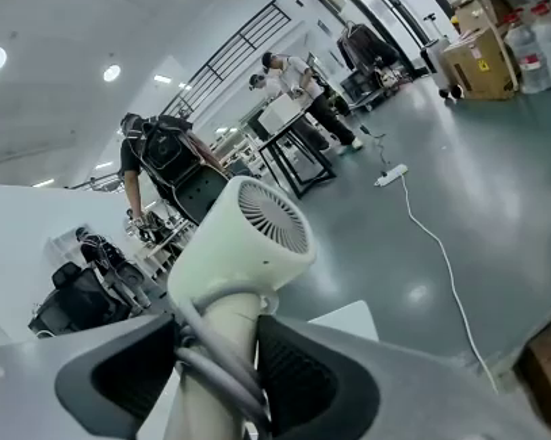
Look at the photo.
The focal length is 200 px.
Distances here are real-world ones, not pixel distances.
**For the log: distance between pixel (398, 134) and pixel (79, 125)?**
800 cm

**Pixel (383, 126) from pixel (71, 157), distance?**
906 cm

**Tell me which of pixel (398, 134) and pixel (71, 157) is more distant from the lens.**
Pixel (71, 157)

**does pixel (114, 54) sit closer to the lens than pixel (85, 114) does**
Yep

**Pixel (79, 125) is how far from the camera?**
419 cm

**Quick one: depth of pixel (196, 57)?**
447 cm

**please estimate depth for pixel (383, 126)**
234 cm

